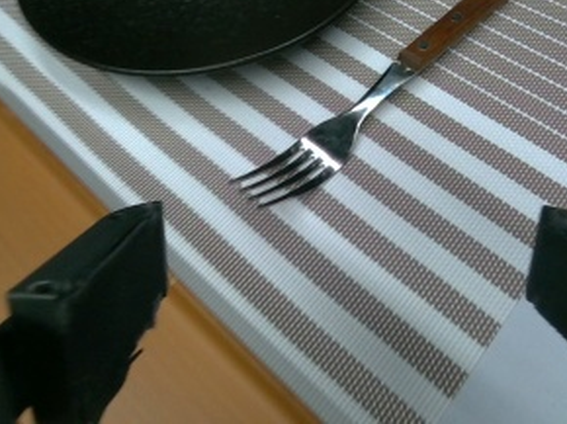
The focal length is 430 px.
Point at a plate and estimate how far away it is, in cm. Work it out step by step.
Pixel: (141, 14)
Edge pixels: (24, 14), (341, 14)
Apparent size = 341 - 24 = 317 px
Physical size ~ 16.3 cm
Depth = focal length * physical size / apparent size = 430 * 16.3 / 317 = 22.1 cm
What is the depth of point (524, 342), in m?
0.157
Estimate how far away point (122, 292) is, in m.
0.072
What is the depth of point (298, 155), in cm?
19.7
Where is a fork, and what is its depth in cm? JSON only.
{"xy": [309, 163], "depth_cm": 19.5}
